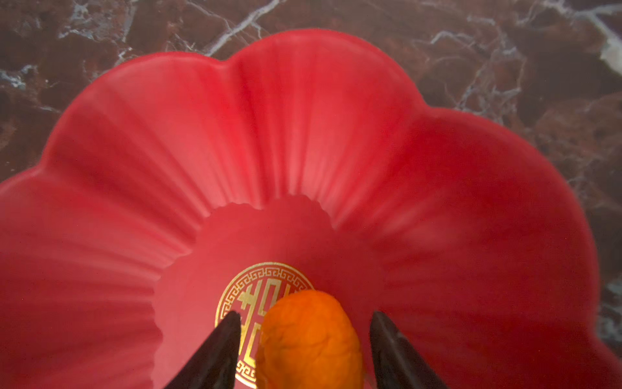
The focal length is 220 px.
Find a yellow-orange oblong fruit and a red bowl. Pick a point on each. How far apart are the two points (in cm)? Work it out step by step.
Yellow-orange oblong fruit: at (309, 355), depth ≈ 7.5 cm
Red bowl: at (277, 166), depth ≈ 12.5 cm
Gap in the image plane ≈ 6.9 cm
Depth gap = 12.5 − 7.5 = 5.0 cm
Total distance = √(gap in the image plane² + depth gap²) = √(6.9² + 5.0²) = 8.5 cm
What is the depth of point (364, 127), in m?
0.102
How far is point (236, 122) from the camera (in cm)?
11.2
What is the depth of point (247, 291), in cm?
12.3
